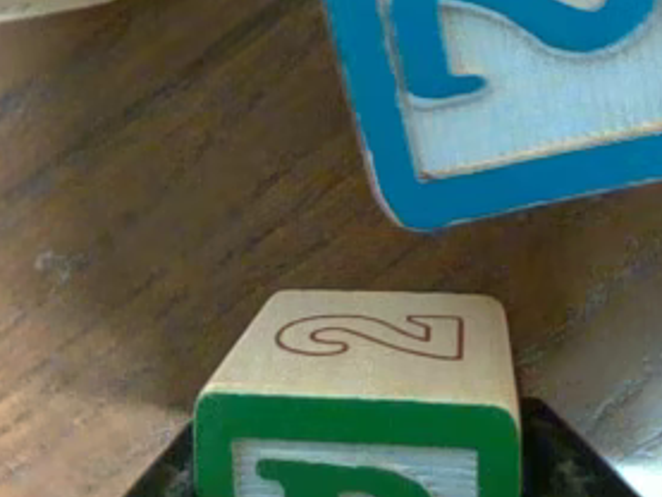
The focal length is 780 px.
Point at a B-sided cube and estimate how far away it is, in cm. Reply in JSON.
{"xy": [359, 414], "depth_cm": 7.4}
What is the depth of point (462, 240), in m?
0.098
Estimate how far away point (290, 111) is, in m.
0.098
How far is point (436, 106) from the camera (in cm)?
6.4
